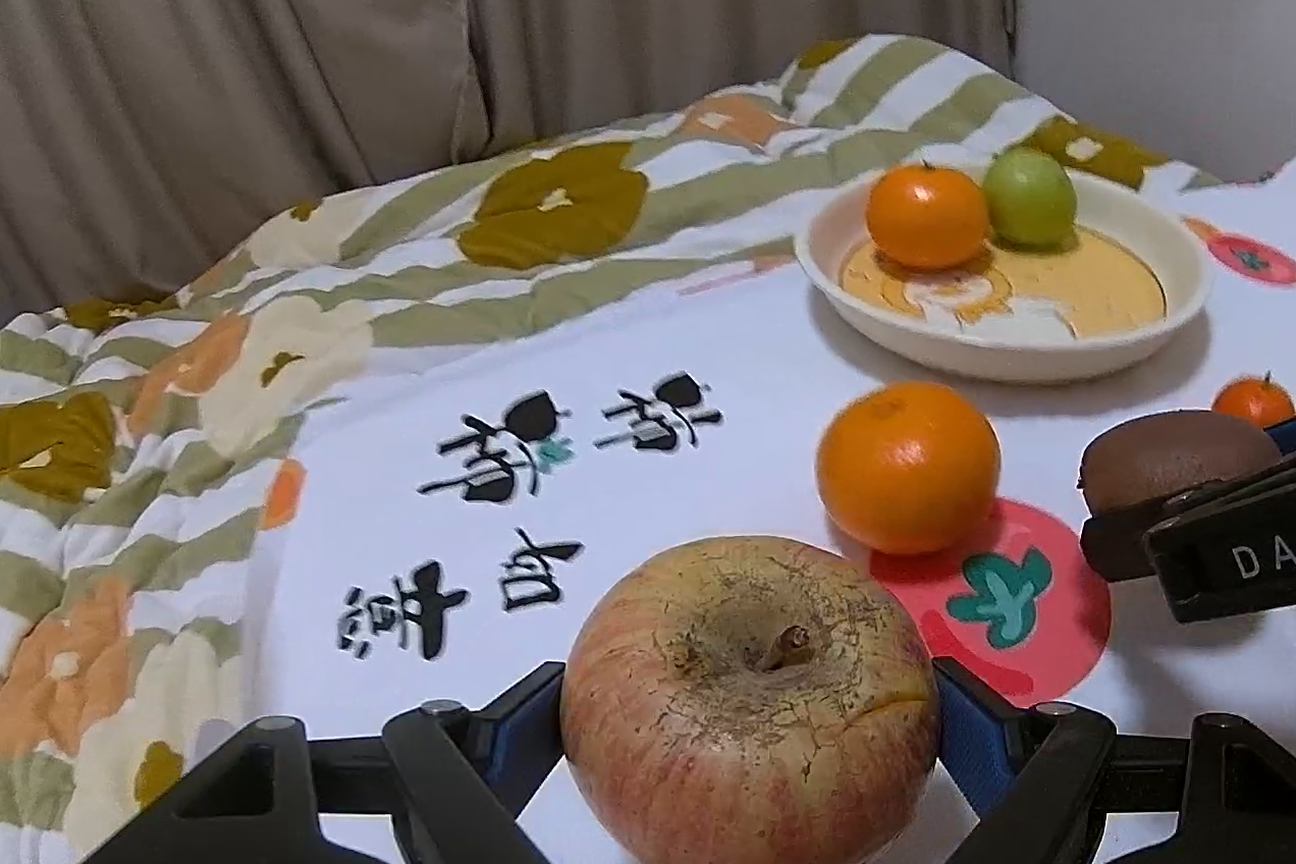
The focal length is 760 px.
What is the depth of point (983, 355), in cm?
27.4
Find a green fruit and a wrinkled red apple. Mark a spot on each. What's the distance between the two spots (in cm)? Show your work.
Green fruit: at (1028, 186), depth ≈ 34.6 cm
Wrinkled red apple: at (751, 707), depth ≈ 11.3 cm
Gap in the image plane ≈ 23.9 cm
Depth gap = 34.6 − 11.3 = 23.3 cm
Distance = √(gap in the image plane² + depth gap²) = √(23.9² + 23.3²) = 33.4 cm
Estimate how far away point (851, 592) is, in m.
0.13
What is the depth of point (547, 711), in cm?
12.3
